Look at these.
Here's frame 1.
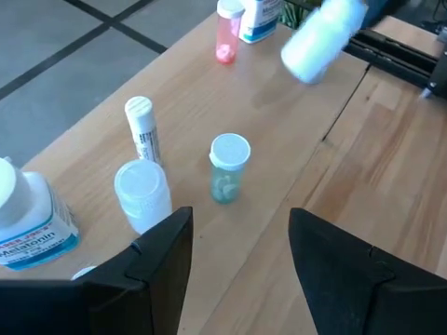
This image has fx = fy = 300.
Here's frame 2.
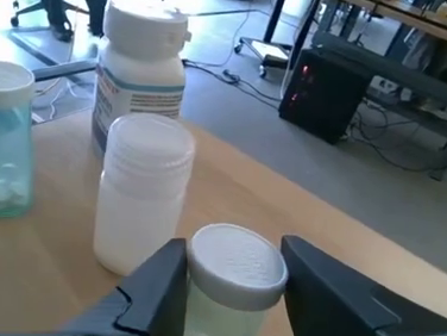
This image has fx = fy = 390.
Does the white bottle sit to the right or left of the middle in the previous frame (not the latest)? left
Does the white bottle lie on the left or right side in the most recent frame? left
